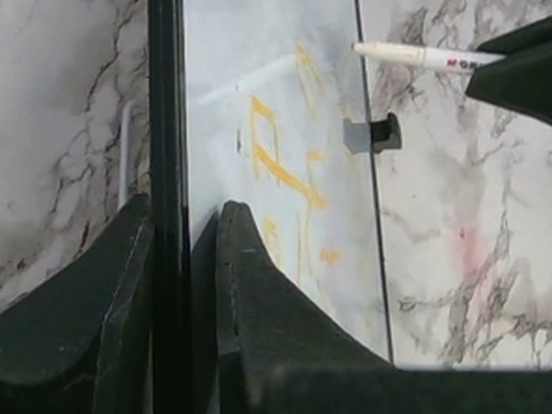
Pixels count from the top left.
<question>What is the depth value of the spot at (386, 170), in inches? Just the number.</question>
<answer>17.8</answer>
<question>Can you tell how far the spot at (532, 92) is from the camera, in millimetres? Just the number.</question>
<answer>288</answer>
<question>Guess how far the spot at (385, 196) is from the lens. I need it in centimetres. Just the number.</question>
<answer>44.8</answer>
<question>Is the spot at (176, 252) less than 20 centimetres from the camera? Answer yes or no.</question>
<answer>Yes.</answer>
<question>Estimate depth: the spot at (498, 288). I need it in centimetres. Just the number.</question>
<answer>49.0</answer>
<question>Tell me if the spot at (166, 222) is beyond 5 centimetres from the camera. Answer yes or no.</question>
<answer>Yes.</answer>
